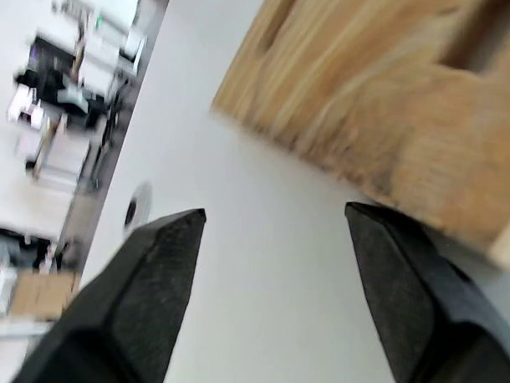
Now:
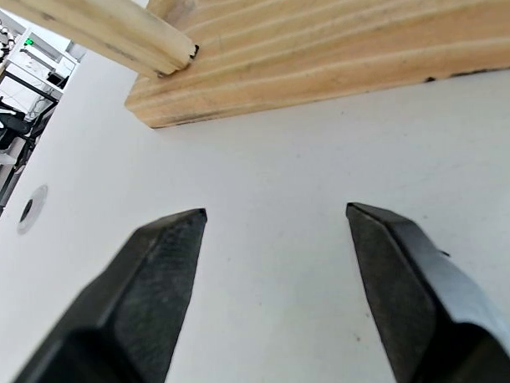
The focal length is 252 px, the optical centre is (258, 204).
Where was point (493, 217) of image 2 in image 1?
out of view
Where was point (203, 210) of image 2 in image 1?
on the gripper
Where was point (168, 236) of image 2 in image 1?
on the gripper
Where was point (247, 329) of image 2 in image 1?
out of view
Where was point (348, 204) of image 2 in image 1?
on the gripper
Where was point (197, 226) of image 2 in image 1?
on the gripper
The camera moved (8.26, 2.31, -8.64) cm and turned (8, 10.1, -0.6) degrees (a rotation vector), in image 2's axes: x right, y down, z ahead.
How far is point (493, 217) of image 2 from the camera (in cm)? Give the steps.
Same point in image 1: out of view, so can't triangulate
Depth by eye ≈ 8.2 cm
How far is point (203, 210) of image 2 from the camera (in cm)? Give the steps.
Same point in image 1: it moves with the camera, so can't triangulate
Depth by eye ≈ 9.6 cm
